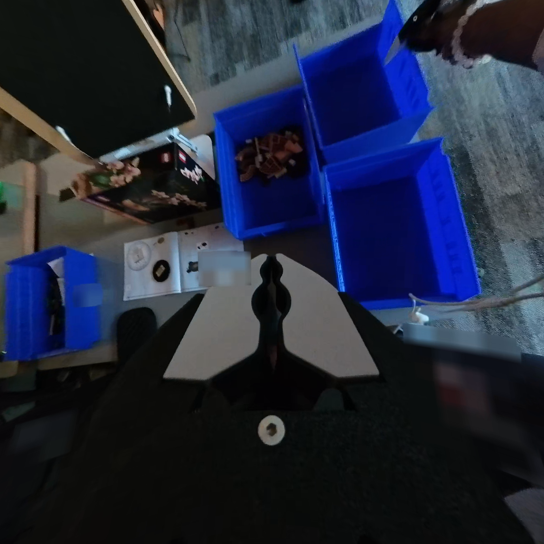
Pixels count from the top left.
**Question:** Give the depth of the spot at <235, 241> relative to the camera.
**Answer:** 0.604 meters.

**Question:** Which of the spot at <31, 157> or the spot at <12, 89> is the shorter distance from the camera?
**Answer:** The spot at <12, 89>.

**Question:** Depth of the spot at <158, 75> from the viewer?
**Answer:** 0.409 meters.

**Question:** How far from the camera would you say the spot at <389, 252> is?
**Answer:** 0.498 meters.

